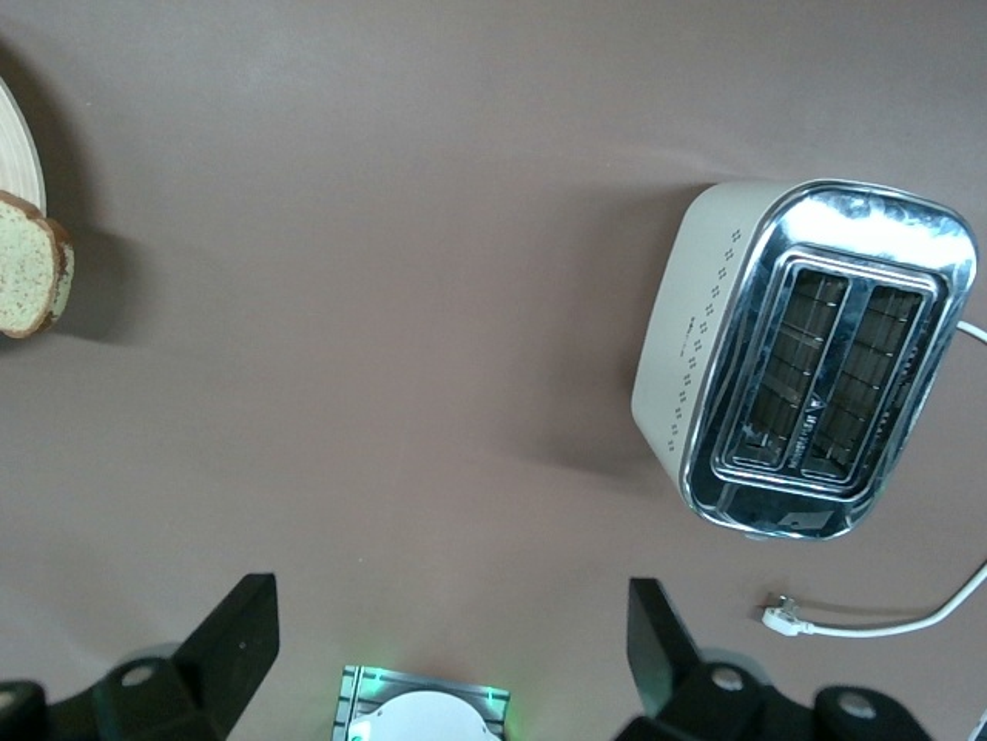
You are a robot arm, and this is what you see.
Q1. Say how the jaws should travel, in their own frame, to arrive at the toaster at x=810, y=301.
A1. 231 mm to the right, then 80 mm up, then 257 mm forward

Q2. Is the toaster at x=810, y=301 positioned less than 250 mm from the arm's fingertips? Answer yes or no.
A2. No

